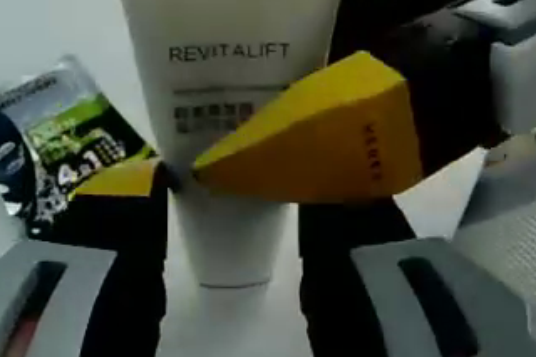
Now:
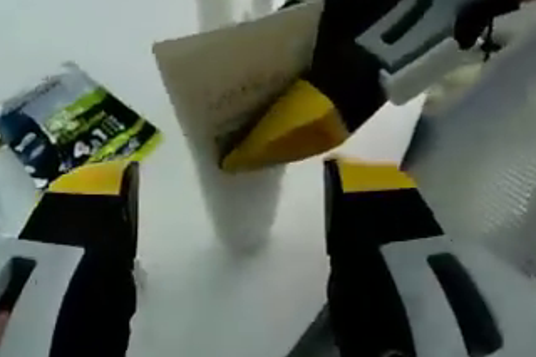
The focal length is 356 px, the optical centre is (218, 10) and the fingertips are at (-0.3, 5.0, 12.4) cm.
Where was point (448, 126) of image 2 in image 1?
[509, 191]
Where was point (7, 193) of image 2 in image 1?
out of view
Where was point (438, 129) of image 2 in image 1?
[498, 194]
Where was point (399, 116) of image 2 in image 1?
[463, 171]
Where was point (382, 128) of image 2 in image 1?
[439, 186]
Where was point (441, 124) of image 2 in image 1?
[503, 188]
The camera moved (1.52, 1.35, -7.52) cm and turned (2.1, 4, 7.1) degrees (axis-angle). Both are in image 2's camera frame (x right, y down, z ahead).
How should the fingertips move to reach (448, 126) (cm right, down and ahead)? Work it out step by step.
Match in image 1: (509, 191)
Lens distortion: too large to triangulate
Depth by eye ≈ 24.9 cm
Right of the camera ≈ 19.8 cm
Down from the camera ≈ 10.0 cm
Offset = (right, down, depth) - fingertips = (19.8, 10.0, 24.9) - (-0.3, 5.0, 12.4) = (20.1, 5.0, 12.5) cm
Between the fingers? no
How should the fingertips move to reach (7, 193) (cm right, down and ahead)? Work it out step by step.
Match in image 1: out of view, so can't triangulate
Depth by eye ≈ 23.2 cm
Right of the camera ≈ -17.9 cm
Down from the camera ≈ 15.5 cm
Offset = (right, down, depth) - fingertips = (-17.9, 15.5, 23.2) - (-0.3, 5.0, 12.4) = (-17.6, 10.5, 10.8) cm
Between the fingers? no
